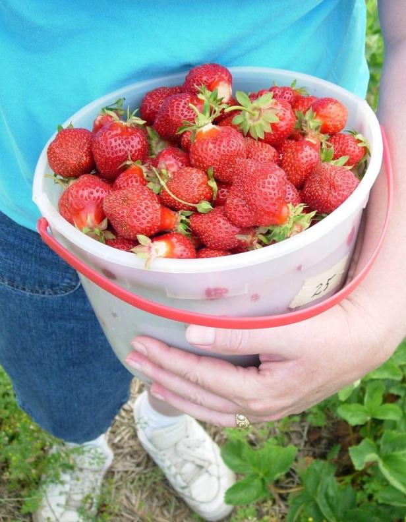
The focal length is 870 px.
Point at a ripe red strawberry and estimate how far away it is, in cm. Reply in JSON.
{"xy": [258, 194], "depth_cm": 50.9}
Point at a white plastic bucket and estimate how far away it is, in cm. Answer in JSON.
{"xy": [223, 275], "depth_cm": 50.0}
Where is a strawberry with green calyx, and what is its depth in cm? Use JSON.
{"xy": [137, 212], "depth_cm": 51.0}
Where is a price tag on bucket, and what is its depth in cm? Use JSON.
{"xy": [320, 285], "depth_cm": 55.1}
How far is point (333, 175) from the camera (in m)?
0.530
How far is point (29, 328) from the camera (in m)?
0.680
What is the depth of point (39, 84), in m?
0.560
